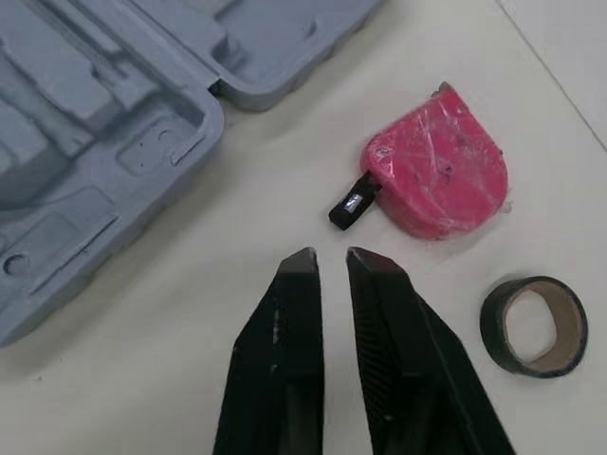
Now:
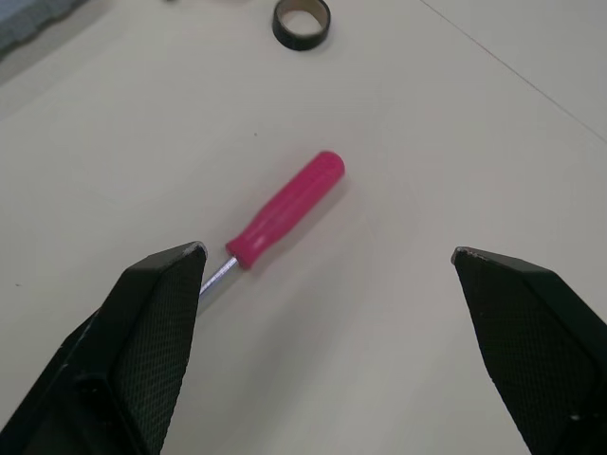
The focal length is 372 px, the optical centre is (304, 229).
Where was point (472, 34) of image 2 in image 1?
out of view
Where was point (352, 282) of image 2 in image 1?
out of view
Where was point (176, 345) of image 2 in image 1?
on the gripper
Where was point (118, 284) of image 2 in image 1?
on the gripper
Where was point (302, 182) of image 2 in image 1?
out of view
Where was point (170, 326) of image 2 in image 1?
on the gripper
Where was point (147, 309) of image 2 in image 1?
on the gripper
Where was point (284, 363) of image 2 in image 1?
out of view
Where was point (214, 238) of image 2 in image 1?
out of view
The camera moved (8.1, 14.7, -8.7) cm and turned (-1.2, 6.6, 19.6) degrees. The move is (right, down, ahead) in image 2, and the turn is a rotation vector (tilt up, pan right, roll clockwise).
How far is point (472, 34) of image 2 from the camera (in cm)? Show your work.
Same point in image 1: out of view, so can't triangulate
Depth by eye ~ 29.7 cm
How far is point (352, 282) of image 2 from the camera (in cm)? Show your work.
Same point in image 1: out of view, so can't triangulate
Depth by eye ~ 21.2 cm
